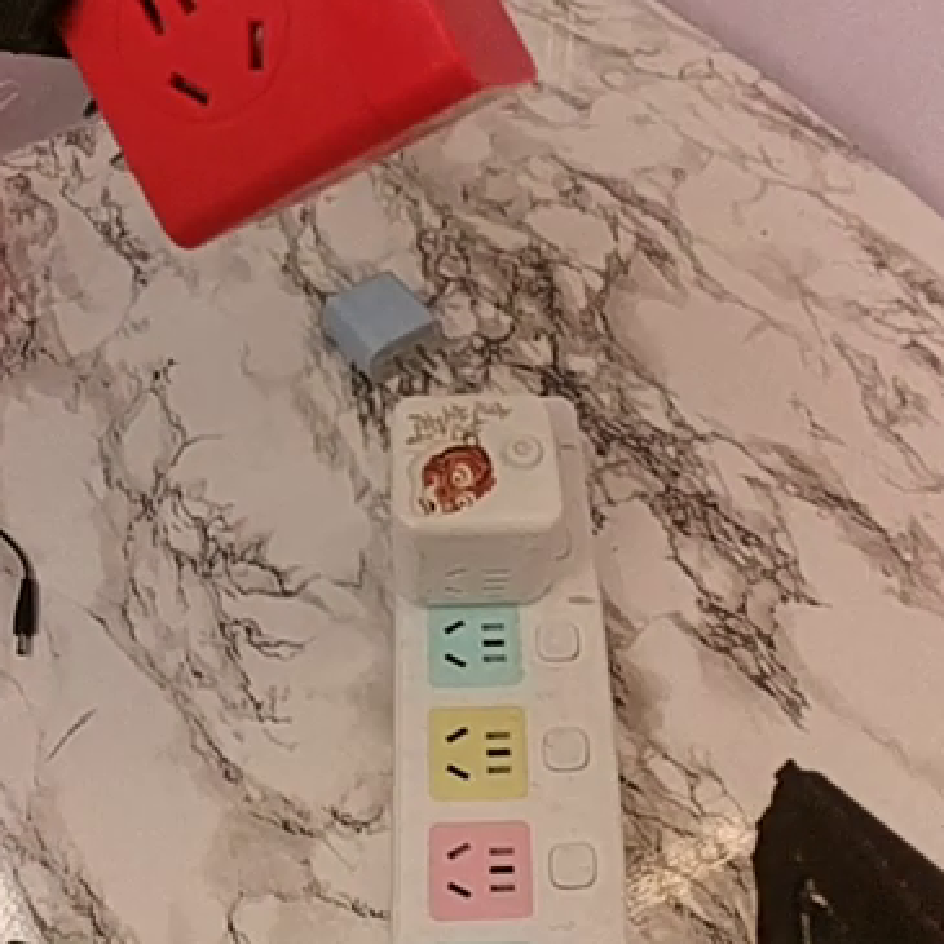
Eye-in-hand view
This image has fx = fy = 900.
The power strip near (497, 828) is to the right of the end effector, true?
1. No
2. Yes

2

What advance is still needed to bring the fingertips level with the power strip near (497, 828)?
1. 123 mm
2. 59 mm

1

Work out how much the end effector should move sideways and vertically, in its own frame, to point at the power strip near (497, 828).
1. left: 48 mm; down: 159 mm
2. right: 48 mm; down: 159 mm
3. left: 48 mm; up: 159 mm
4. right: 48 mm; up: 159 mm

2

